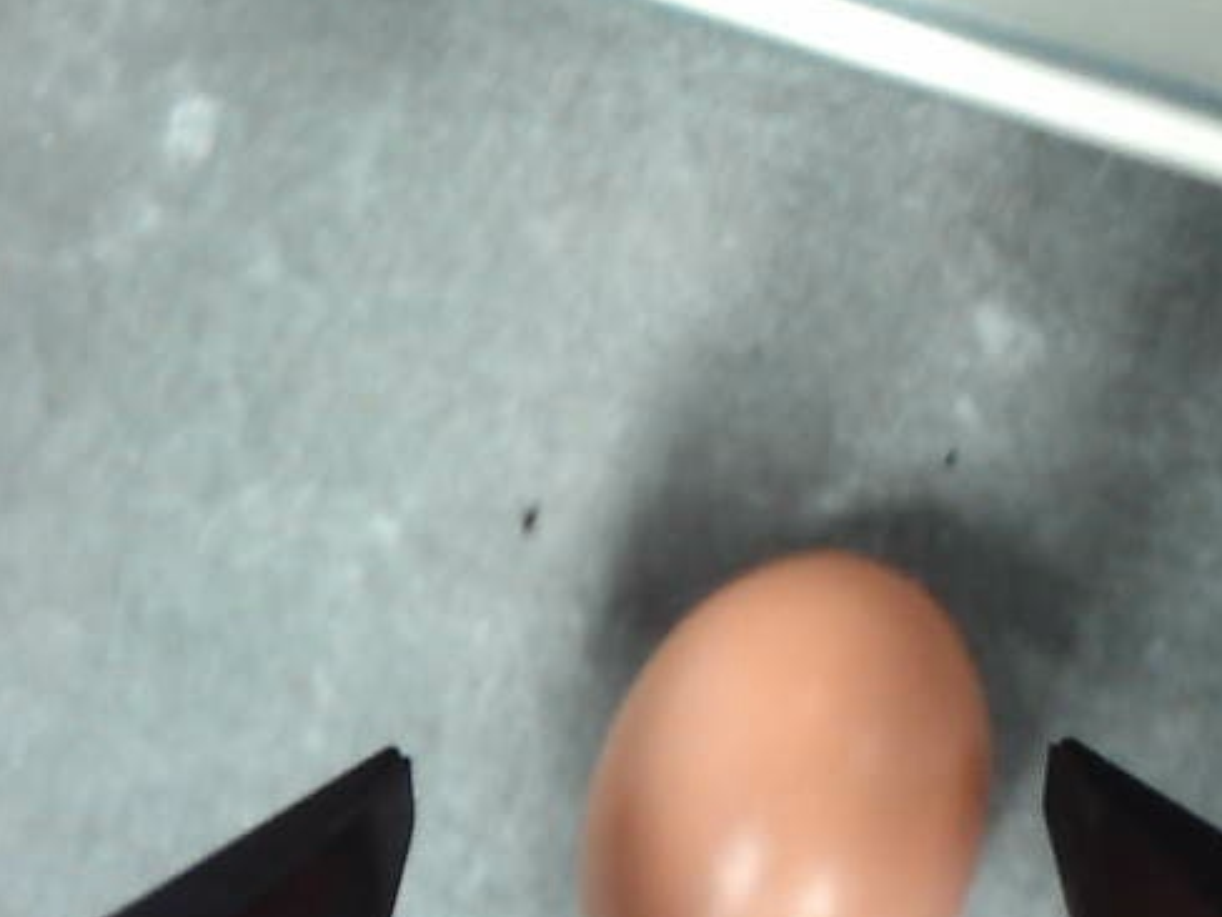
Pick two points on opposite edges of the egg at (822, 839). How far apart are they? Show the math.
Actual size ≈ 4.2 cm
Edge pixels: (596, 760), (967, 891)
Size in the image = √((967 - 596)² + (891 - 760)²) = 393 px
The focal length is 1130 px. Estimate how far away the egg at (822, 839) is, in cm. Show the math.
Distance from the camera = focal length × actual size / size in the image = 1130 × 4.2 / 393 = 12.1 cm
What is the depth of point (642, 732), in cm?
12.1
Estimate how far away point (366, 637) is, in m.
0.157
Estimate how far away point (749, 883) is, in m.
0.110
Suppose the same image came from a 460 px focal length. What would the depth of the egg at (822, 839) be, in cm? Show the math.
Distance from the camera = focal length × actual size / size in the image = 460 × 4.2 / 393 = 4.9 cm
